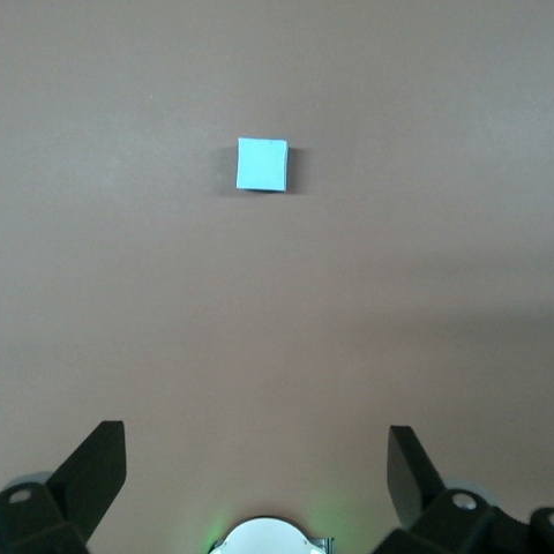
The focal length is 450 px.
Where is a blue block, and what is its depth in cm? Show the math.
Location: (262, 156)
Opposite edges: (261, 189), (264, 138)
Size in the image = sqrt((264 - 261)**2 + (189 - 138)**2) = 51 px
True size ~ 6.1 cm
Depth = focal length * true size / size in the image = 450 * 6.1 / 51 = 53.8 cm
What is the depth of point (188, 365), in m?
0.656
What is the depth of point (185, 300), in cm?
63.9
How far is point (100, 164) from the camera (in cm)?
60.9
